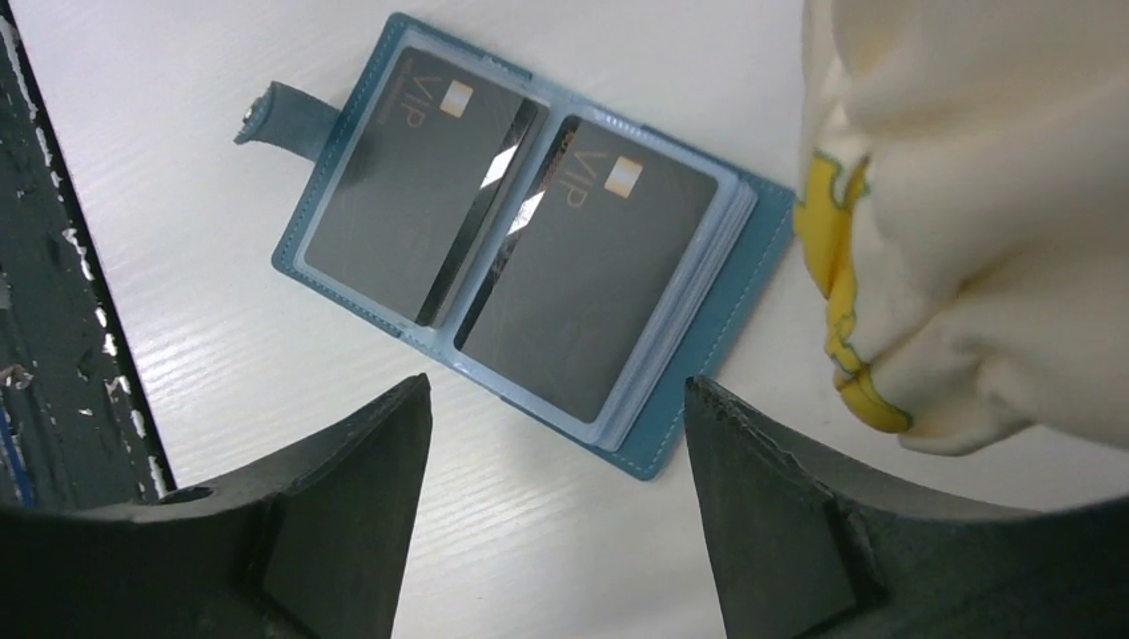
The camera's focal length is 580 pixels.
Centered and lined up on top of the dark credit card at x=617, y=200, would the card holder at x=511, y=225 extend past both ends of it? yes
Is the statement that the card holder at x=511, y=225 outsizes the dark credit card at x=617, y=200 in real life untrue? no
